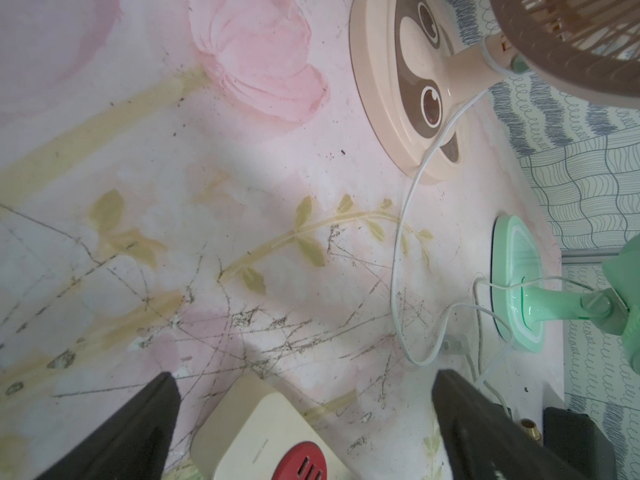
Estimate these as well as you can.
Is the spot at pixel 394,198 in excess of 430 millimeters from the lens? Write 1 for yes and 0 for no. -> 0
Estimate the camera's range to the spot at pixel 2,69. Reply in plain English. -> Roughly 100 millimeters.
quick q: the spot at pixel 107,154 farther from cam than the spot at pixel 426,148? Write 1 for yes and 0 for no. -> 0
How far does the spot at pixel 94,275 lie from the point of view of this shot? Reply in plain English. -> It's about 115 millimeters away.
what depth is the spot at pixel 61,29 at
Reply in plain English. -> It's roughly 113 millimeters from the lens.
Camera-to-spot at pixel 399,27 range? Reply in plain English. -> About 255 millimeters from the camera.
